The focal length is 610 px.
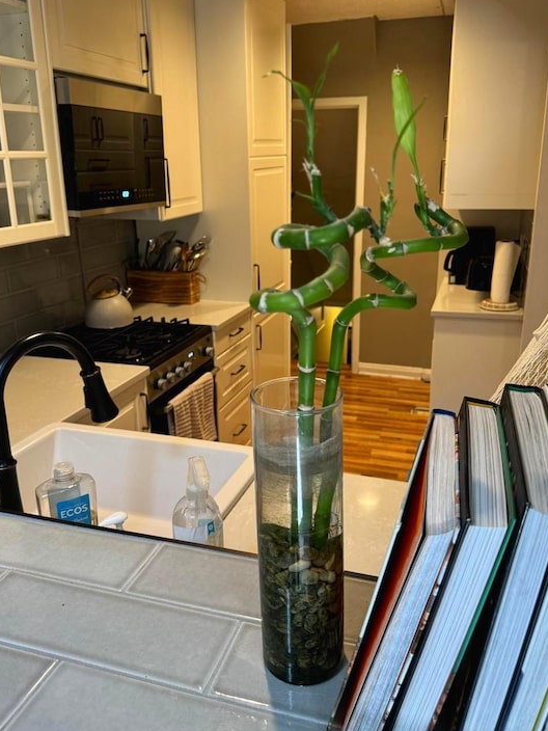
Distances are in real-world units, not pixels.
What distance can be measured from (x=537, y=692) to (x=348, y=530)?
669 millimetres

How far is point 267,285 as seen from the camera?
3406 millimetres

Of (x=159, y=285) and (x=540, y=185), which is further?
(x=159, y=285)

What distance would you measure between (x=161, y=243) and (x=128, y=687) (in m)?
2.82

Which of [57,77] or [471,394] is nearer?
[57,77]

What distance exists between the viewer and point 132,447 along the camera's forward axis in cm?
153

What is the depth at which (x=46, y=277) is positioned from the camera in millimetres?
2624

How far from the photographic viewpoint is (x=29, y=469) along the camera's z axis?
157 centimetres

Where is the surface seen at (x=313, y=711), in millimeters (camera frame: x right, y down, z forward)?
(38, 326, 590)

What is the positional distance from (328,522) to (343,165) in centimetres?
441

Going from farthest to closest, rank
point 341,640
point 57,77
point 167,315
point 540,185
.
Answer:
point 167,315
point 540,185
point 57,77
point 341,640

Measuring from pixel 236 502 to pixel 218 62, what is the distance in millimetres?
2431

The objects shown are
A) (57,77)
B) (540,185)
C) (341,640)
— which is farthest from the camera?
(540,185)

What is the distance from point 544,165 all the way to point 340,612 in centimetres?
241

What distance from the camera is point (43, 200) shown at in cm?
211

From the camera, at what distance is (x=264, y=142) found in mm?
3220

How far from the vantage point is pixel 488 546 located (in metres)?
0.46

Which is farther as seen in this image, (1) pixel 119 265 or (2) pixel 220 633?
(1) pixel 119 265

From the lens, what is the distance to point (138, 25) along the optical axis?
2497 mm

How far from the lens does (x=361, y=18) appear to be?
3.87 m

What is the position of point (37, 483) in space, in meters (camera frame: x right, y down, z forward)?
(-0.61, 0.31, 1.61)

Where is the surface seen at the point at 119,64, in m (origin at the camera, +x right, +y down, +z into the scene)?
(-0.61, -1.20, 2.41)

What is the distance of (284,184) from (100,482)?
249 cm
